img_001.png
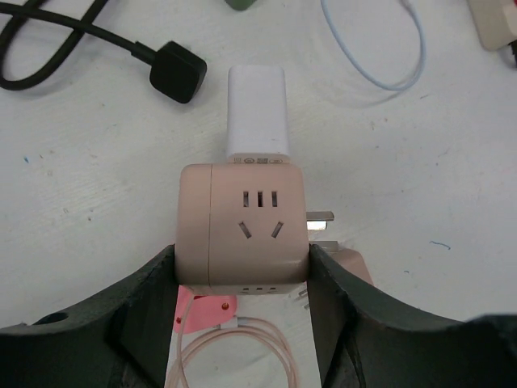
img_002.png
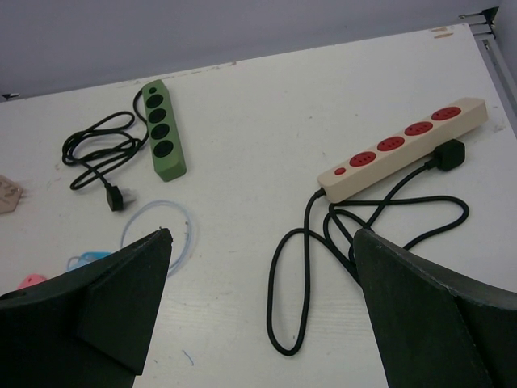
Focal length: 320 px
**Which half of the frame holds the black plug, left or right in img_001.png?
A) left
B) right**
A) left

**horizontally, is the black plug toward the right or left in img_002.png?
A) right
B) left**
A) right

